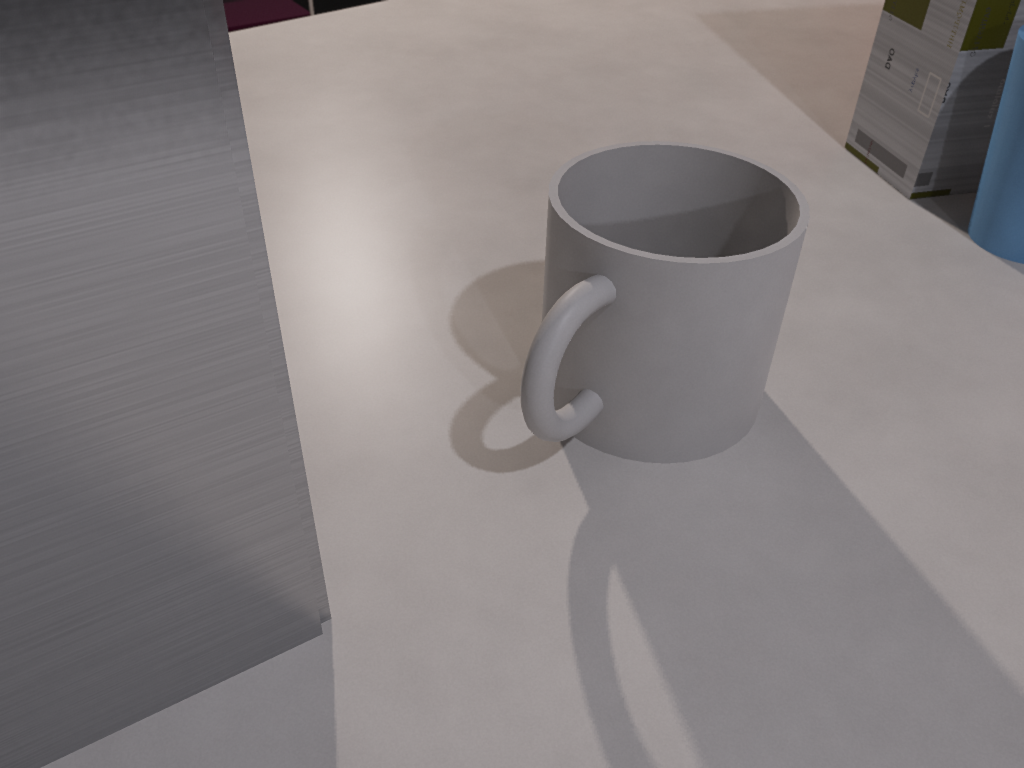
Prompt: Estimate how far the mug near (657, 313) lies from the point at (256, 119) in the physical scene. A rough figure will do.
Response: 14 inches

Prompt: I need the actual distance from the point at (675, 186) to the point at (554, 343), not the on-screen one. A rough figure will do.
Response: 4 inches

Prompt: The point at (35, 431) or the mug near (657, 313): which one is farther away from the camera?
Response: the mug near (657, 313)

Prompt: Is the point at (516, 367) less than 6.2 inches away from where the picture was taken? Reply YES or NO.
Response: NO

Prompt: Any idea how far the point at (97, 347) is from the point at (516, 367)? A rough figure will do.
Response: 8 inches

